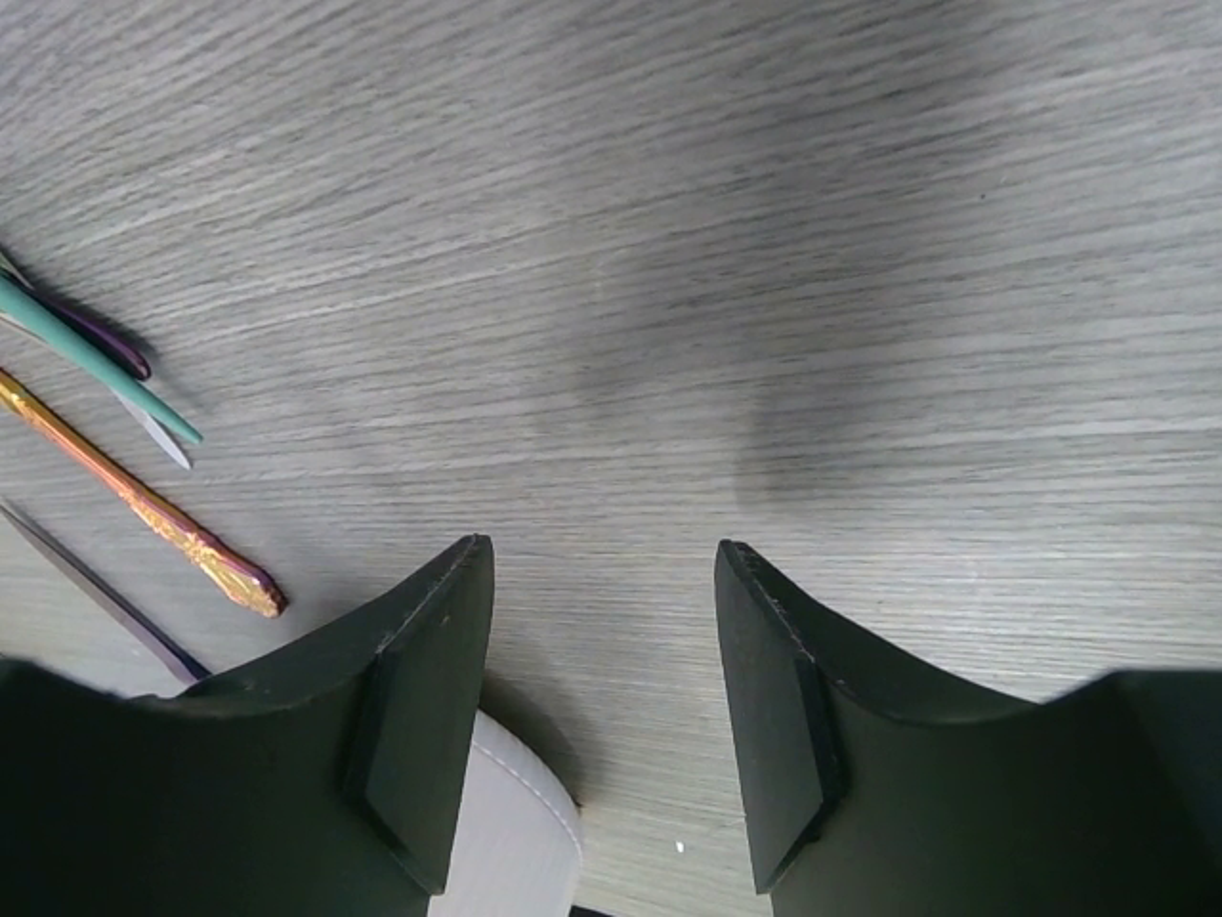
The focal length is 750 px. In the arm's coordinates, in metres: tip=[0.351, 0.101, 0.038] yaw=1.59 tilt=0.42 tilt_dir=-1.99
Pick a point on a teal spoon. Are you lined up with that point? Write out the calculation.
Teal spoon: pixel (23, 306)
Spot straight below the gripper: (641, 476)
Error right in the picture ≈ -0.164 m
Error up in the picture ≈ 0.016 m
Picture right, in the arm's axes = (cos(yaw), sin(yaw)) = (cos(1.59), sin(1.59)) = (-0.019, 1.000)
Picture up, in the arm's axes = (-sin(yaw), cos(yaw)) = (-1.000, -0.019)
Move = error right · picture right + error up · picture up = -0.164 · (-0.019, 1.000) + 0.016 · (-1.000, -0.019) = (-0.013, -0.164) m
New position = tip + move = (0.351, 0.101) + (-0.013, -0.164) = (0.338, -0.063) m
Length of the move = √((-0.013)² + (-0.164)²) = 0.165 m
Lined up (within 0.02 m)? 0.165 ≥ 0.02, so no
